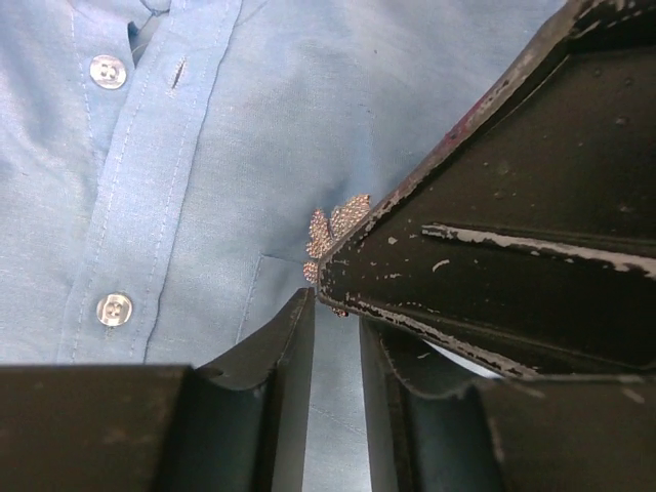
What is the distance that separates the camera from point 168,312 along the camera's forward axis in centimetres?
14.2

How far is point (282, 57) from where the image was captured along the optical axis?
5.96 inches

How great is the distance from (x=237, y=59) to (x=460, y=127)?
0.106 metres

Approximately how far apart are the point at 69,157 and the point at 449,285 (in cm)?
12.9

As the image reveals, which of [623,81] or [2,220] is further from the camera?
[2,220]

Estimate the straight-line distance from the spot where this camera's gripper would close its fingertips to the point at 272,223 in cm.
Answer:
3.6

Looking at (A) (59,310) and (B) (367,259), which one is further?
(A) (59,310)

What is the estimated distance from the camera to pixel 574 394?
1.28 inches

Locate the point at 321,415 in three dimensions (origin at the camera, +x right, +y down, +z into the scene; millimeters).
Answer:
(-4, 62, 147)

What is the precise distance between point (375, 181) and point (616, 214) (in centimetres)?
9.6

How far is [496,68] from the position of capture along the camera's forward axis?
0.155 m

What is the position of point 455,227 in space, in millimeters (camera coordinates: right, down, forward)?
(25, -4, 80)

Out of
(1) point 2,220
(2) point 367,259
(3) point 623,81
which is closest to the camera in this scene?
(3) point 623,81

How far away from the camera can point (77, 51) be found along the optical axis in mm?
135

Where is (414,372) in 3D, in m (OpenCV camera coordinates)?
(0.015, 0.023, 0.074)

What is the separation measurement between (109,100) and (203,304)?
0.260 feet

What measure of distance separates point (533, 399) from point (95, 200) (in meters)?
0.146

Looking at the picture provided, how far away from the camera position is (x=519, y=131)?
2.80 inches

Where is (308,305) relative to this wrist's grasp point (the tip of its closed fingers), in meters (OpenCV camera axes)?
(-0.009, -0.001, -0.026)

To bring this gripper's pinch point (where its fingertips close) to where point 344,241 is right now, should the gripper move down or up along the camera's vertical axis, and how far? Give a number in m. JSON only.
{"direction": "up", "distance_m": 0.020}

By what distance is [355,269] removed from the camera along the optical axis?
0.325 ft

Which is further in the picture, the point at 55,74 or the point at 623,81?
the point at 55,74

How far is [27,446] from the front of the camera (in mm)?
31

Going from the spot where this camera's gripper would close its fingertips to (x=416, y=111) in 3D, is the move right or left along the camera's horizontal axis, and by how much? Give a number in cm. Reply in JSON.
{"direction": "right", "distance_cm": 3.2}

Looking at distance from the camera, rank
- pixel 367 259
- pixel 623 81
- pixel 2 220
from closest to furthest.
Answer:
pixel 623 81, pixel 367 259, pixel 2 220

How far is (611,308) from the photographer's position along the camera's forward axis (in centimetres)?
6.5

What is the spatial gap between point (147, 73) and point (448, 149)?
0.391 feet
